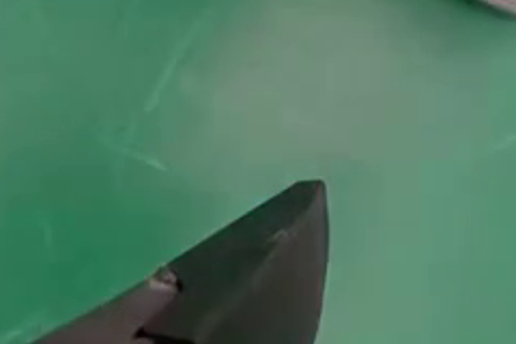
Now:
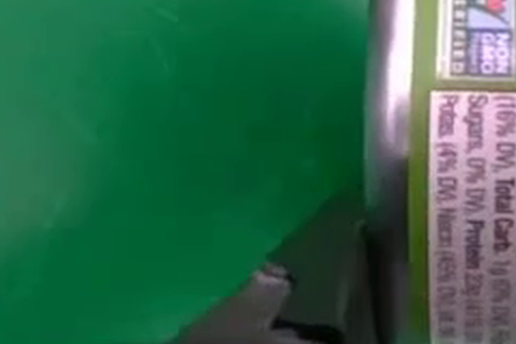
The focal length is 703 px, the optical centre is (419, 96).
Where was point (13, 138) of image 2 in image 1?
out of view
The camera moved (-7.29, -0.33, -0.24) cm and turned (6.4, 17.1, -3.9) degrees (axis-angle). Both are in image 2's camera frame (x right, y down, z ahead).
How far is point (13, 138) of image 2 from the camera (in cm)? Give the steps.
Match in image 1: out of view, so can't triangulate
Estimated depth: about 10.3 cm
